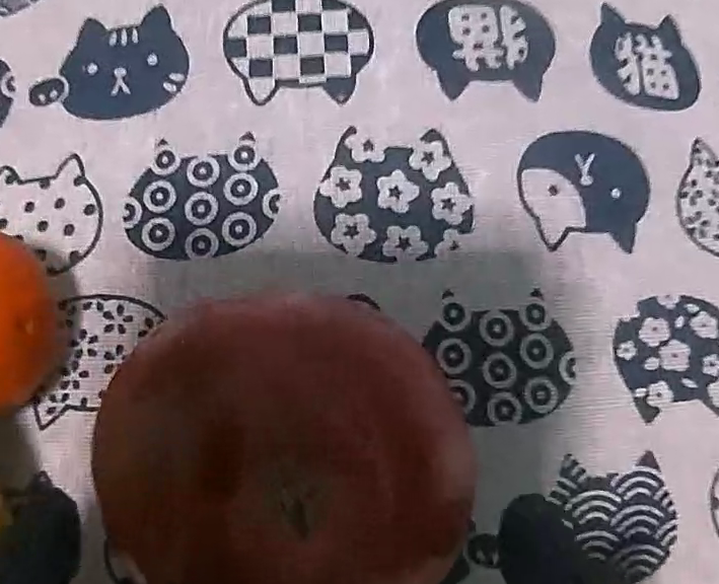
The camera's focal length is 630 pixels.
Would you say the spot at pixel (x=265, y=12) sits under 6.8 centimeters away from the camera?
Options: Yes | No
No
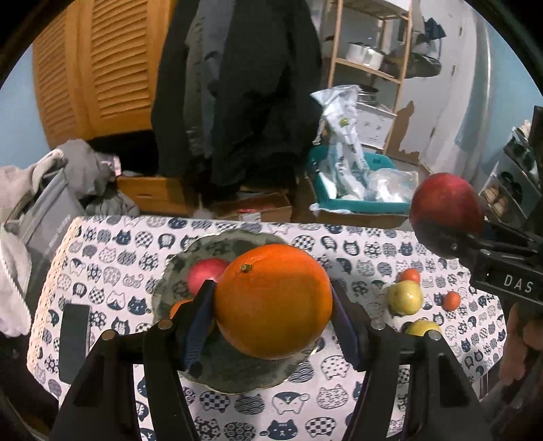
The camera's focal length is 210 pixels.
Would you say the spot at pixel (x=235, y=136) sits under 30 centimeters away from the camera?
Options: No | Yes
No
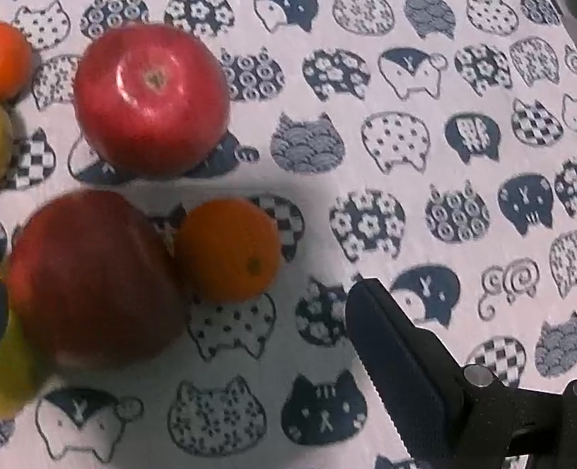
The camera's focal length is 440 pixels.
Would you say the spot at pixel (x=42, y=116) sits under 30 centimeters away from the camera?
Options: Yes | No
Yes
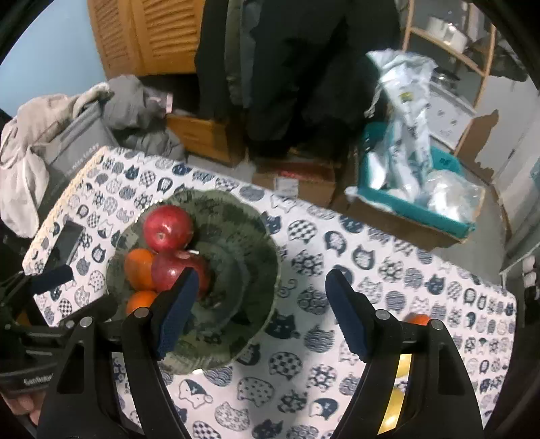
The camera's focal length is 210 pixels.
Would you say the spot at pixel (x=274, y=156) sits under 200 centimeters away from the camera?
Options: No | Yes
Yes
